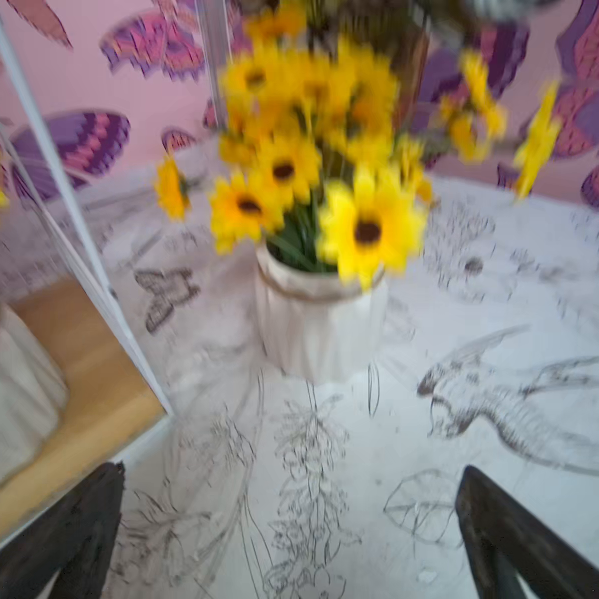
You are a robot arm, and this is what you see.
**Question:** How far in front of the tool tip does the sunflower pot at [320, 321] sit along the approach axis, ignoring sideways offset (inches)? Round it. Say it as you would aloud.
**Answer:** four inches

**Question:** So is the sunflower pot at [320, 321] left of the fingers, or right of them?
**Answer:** right

